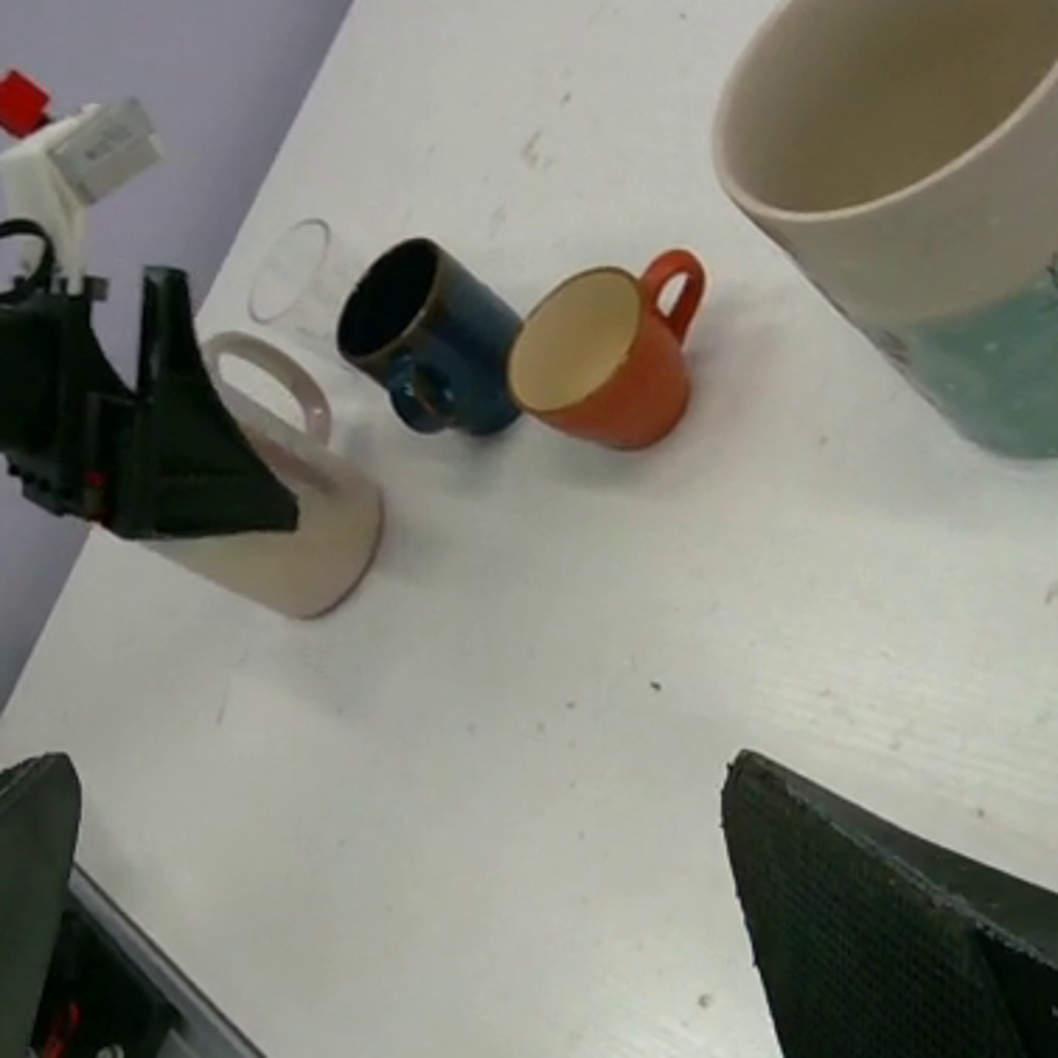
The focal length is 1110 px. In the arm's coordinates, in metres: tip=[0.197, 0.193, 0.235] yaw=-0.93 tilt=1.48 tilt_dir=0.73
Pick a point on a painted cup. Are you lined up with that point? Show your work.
Painted cup: at (938, 133)
Going straight down, the gripper lands at: (996, 1019)
Offset right in the picture: about 0.074 m (as if seen from straight overhead; perspective puts the point's pixel left of the landing spot)
Offset up in the picture: about 0.208 m
Picture right, in the arm's axes = (cos(yaw), sin(yaw)) = (cos(-0.93), sin(-0.93)) = (0.598, -0.802)
Picture up, in the arm's axes = (-sin(yaw), cos(yaw)) = (0.802, 0.598)
Move = offset right * picture right + offset up * picture up = 0.074 * (0.598, -0.802) + 0.208 * (0.802, 0.598) = (0.211, 0.065) m
Target = tip + move = (0.197, 0.193) + (0.211, 0.065) = (0.408, 0.258) m
Distance to move = sqrt(0.211^2 + 0.065^2) = 0.221 m
Lined up (within 0.02 m)? 0.221 >= 0.02, so no
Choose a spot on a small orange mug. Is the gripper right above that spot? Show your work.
Small orange mug: at (596, 366)
Going straight down, the gripper lands at: (996, 1019)
Offset right in the picture: about -0.060 m
Offset up in the picture: about 0.236 m
Picture right, in the arm's axes = (cos(yaw), sin(yaw)) = (cos(-0.93), sin(-0.93)) = (0.598, -0.802)
Picture up, in the arm's axes = (-sin(yaw), cos(yaw)) = (0.802, 0.598)
Move = offset right * picture right + offset up * picture up = -0.060 * (0.598, -0.802) + 0.236 * (0.802, 0.598) = (0.153, 0.189) m
Target = tip + move = (0.197, 0.193) + (0.153, 0.189) = (0.350, 0.382) m
Distance to move = sqrt(0.153^2 + 0.189^2) = 0.243 m
Lined up (within 0.02 m)? 0.243 >= 0.02, so no
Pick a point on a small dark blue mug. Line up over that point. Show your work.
Small dark blue mug: at (422, 324)
Going straight down, the gripper lands at: (996, 1019)
Offset right in the picture: about -0.125 m
Offset up in the picture: about 0.286 m
Picture right, in the arm's axes = (cos(yaw), sin(yaw)) = (cos(-0.93), sin(-0.93)) = (0.598, -0.802)
Picture up, in the arm's axes = (-sin(yaw), cos(yaw)) = (0.802, 0.598)
Move = offset right * picture right + offset up * picture up = -0.125 * (0.598, -0.802) + 0.286 * (0.802, 0.598) = (0.155, 0.271) m
Target = tip + move = (0.197, 0.193) + (0.155, 0.271) = (0.352, 0.464) m
Distance to move = sqrt(0.155^2 + 0.271^2) = 0.312 m
Lined up before the move (within 0.02 m)? 0.312 >= 0.02, so no
